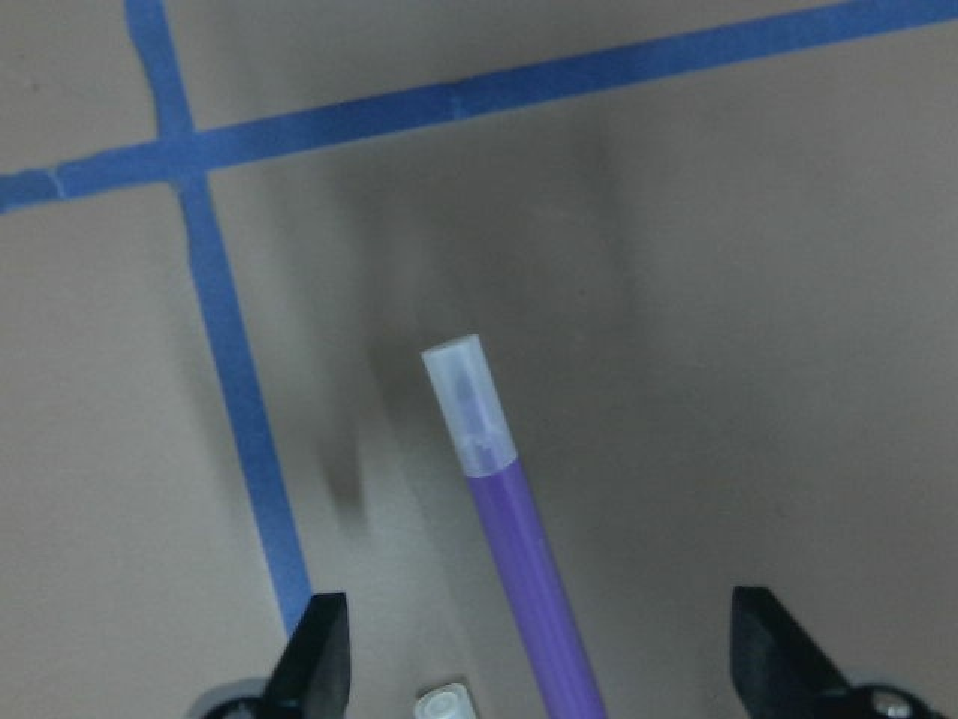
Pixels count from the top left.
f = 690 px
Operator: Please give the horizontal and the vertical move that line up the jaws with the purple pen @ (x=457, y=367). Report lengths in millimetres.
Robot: Left by 20 mm / up by 53 mm.
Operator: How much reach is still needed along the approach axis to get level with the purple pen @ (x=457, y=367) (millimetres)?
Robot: 32 mm.
